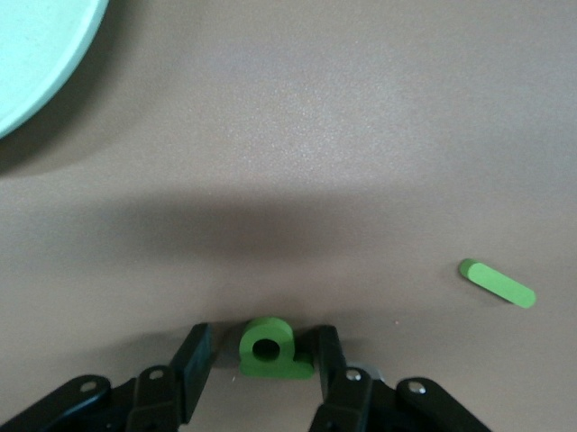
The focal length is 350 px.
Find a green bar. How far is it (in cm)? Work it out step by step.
Pixel: (496, 283)
Edges: (459, 264), (534, 303)
Span in the image = √((534 - 459)² + (303 - 264)²) = 85 px
Physical span ≈ 3.5 cm
Distance = focal length × physical span / span in the image = 350 × 3.5 / 85 = 14.4 cm
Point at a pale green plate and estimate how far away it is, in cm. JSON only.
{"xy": [36, 54], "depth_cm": 13.1}
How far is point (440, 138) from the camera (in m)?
0.15
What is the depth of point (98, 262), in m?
0.15
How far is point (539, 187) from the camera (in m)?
0.15
